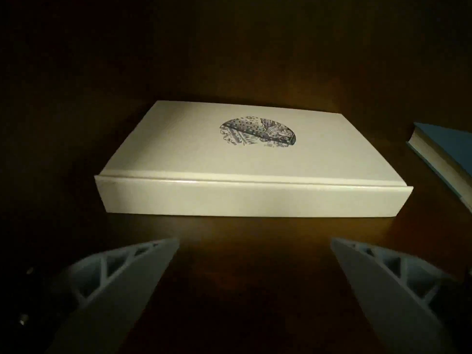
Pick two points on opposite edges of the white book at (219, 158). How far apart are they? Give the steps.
Real size ≈ 23.4 cm
Endpoints: (112, 155), (390, 165)
Size in pixels = sqrt((390 - 112)^2 + (165 - 155)^2) = 278 px
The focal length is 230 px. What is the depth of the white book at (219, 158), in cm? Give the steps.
Depth = focal length * real size / size in pixels = 230 * 23.4 / 278 = 19.4 cm
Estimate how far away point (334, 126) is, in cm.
26.0
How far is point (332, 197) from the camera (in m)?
0.178
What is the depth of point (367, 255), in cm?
8.6
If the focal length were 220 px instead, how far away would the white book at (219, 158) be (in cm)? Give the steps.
Depth = focal length * real size / size in pixels = 220 * 23.4 / 278 = 18.5 cm
